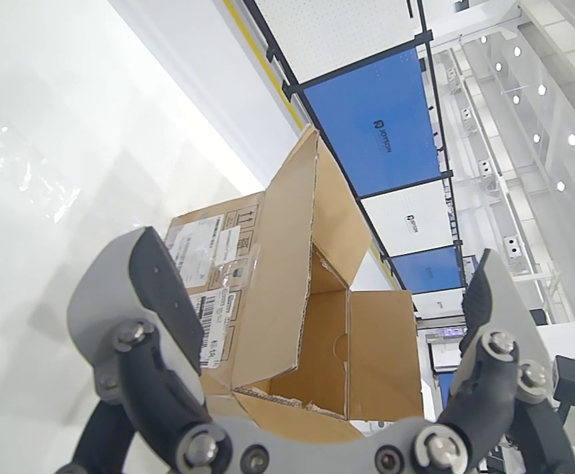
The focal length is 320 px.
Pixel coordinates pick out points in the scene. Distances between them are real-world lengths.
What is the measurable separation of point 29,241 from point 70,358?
11.9cm

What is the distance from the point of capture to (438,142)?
2.830m

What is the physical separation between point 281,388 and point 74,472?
54.5 centimetres

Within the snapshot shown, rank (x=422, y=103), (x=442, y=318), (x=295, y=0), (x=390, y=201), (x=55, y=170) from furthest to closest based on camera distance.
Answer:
(x=442, y=318) → (x=390, y=201) → (x=422, y=103) → (x=295, y=0) → (x=55, y=170)

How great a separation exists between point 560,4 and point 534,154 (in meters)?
2.796

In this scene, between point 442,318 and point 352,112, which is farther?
point 442,318

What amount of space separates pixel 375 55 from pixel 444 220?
7.256 feet

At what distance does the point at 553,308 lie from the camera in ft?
17.537

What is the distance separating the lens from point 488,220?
234.86 inches

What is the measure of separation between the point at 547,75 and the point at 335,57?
5.700 meters

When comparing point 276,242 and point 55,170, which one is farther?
point 55,170

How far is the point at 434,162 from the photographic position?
9.874 ft

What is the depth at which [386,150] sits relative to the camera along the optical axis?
9.778 ft

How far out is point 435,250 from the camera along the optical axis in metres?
4.199

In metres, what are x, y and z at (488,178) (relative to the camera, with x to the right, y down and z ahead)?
(4.122, -1.215, 6.112)

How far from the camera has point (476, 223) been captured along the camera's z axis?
19.799 ft

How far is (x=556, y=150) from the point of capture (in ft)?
18.180

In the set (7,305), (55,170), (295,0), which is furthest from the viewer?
(295,0)

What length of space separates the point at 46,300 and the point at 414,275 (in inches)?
197.65

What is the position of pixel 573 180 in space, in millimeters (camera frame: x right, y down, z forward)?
(5362, -1073, 5283)

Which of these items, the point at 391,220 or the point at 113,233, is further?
the point at 391,220

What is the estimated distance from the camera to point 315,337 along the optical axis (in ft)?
1.947

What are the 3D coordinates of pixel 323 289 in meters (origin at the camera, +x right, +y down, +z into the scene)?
(0.075, 0.106, 0.636)
